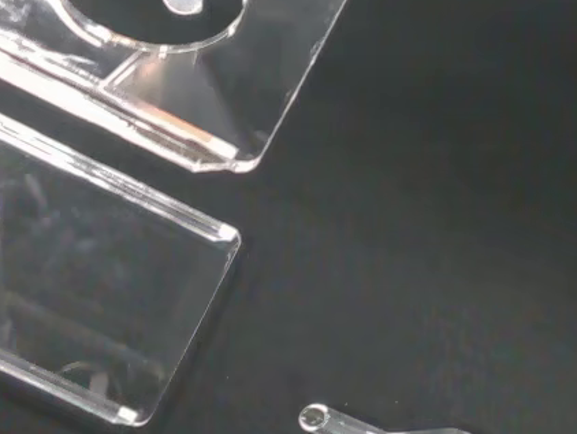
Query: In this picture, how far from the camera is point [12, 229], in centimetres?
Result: 35.4 cm
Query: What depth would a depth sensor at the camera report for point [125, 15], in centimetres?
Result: 19.3 cm
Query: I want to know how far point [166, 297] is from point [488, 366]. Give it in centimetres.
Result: 15.0 cm
